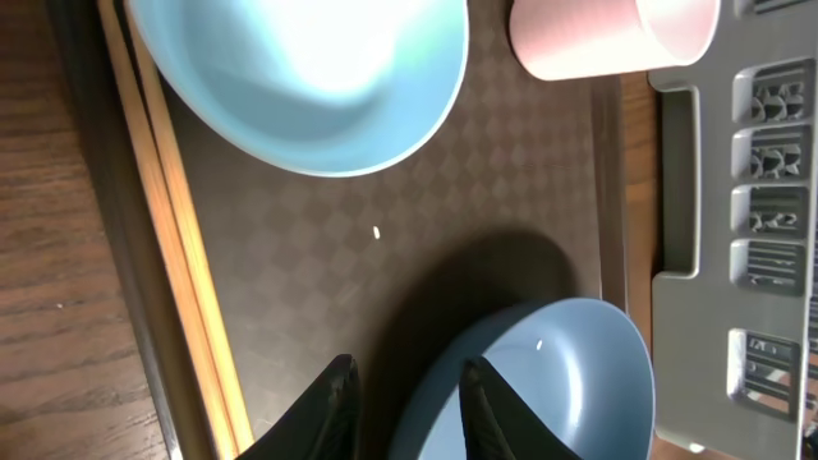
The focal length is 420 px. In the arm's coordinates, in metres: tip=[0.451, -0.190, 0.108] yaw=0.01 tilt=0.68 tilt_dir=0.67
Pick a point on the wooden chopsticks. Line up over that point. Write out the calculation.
Wooden chopsticks: pixel (168, 256)
Going straight down, the gripper lands at: (279, 291)
Gap right in the picture ≈ -0.044 m
Gap up in the picture ≈ 0.018 m
Picture right, in the arm's axes = (cos(yaw), sin(yaw)) = (cos(0.01), sin(0.01)) = (1.000, 0.010)
Picture up, in the arm's axes = (-sin(yaw), cos(yaw)) = (-0.010, 1.000)
Move = gap right × picture right + gap up × picture up = -0.044 × (1.000, 0.010) + 0.018 × (-0.010, 1.000) = (-0.044, 0.018) m
Goal = tip + move = (0.451, -0.190) + (-0.044, 0.018) = (0.407, -0.172) m
Distance to move = √((-0.044)² + 0.018²) = 0.048 m
Lined up to begin with (within 0.02 m)? 0.048 ≥ 0.02, so no
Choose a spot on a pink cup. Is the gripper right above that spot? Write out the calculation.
Pink cup: pixel (614, 36)
Going straight down, the gripper lands at: (279, 291)
Gap right in the picture ≈ 0.136 m
Gap up in the picture ≈ 0.120 m
Picture right, in the arm's axes = (cos(yaw), sin(yaw)) = (cos(0.01), sin(0.01)) = (1.000, 0.010)
Picture up, in the arm's axes = (-sin(yaw), cos(yaw)) = (-0.010, 1.000)
Move = gap right × picture right + gap up × picture up = 0.136 × (1.000, 0.010) + 0.120 × (-0.010, 1.000) = (0.135, 0.121) m
Goal = tip + move = (0.451, -0.190) + (0.135, 0.121) = (0.586, -0.069) m
Distance to move = √(0.135² + 0.121²) = 0.181 m
Lined up (within 0.02 m)? 0.181 ≥ 0.02, so no
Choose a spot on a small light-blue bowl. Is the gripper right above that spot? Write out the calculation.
Small light-blue bowl: pixel (300, 76)
Going straight down, the gripper lands at: (279, 291)
Gap right in the picture ≈ 0.010 m
Gap up in the picture ≈ 0.097 m
Picture right, in the arm's axes = (cos(yaw), sin(yaw)) = (cos(0.01), sin(0.01)) = (1.000, 0.010)
Picture up, in the arm's axes = (-sin(yaw), cos(yaw)) = (-0.010, 1.000)
Move = gap right × picture right + gap up × picture up = 0.010 × (1.000, 0.010) + 0.097 × (-0.010, 1.000) = (0.009, 0.097) m
Goal = tip + move = (0.451, -0.190) + (0.009, 0.097) = (0.460, -0.093) m
Distance to move = √(0.009² + 0.097²) = 0.097 m
Lined up (within 0.02 m)? 0.097 ≥ 0.02, so no
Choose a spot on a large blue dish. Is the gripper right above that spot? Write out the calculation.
Large blue dish: pixel (537, 383)
Going straight down, the gripper lands at: (279, 291)
Gap right in the picture ≈ 0.172 m
Gap up in the picture ≈ -0.082 m
Picture right, in the arm's axes = (cos(yaw), sin(yaw)) = (cos(0.01), sin(0.01)) = (1.000, 0.010)
Picture up, in the arm's axes = (-sin(yaw), cos(yaw)) = (-0.010, 1.000)
Move = gap right × picture right + gap up × picture up = 0.172 × (1.000, 0.010) + (-0.082) × (-0.010, 1.000) = (0.173, -0.080) m
Goal = tip + move = (0.451, -0.190) + (0.173, -0.080) = (0.624, -0.270) m
Distance to move = √(0.173² + (-0.080)²) = 0.191 m
Lined up (within 0.02 m)? 0.191 ≥ 0.02, so no
